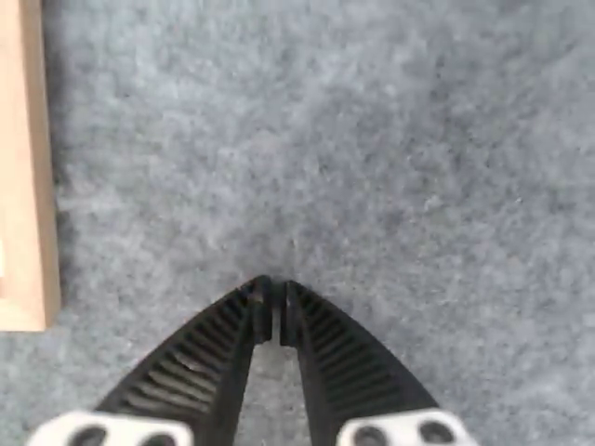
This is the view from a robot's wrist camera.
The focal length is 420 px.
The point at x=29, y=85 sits 9.5cm from the camera.
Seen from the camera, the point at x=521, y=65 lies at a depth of 10.7cm.
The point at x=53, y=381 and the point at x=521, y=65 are 15.4cm apart.
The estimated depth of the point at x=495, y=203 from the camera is 11.6cm.
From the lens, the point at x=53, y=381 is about 12.3cm away.
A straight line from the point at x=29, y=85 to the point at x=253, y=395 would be 9.9cm long.
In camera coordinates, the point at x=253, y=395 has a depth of 12.5cm.
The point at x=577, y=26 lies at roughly 10.5cm from the camera.
